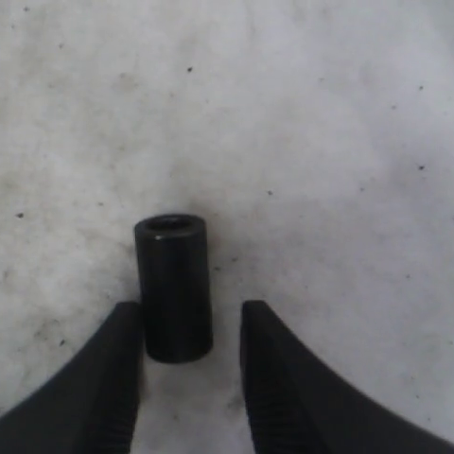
What's the minimum gripper opening that fits around the black sleeve in mm? A rough figure will do. Reply in plain English.
Just about 17 millimeters.

What distance separates the black sleeve from the camera in mm? A rough figure will do. Reply in plain English.
Approximately 110 millimeters.

Estimate the actual length of the black sleeve. Measure in mm. A rough figure will do. Reply in plain English.
Approximately 37 millimeters.

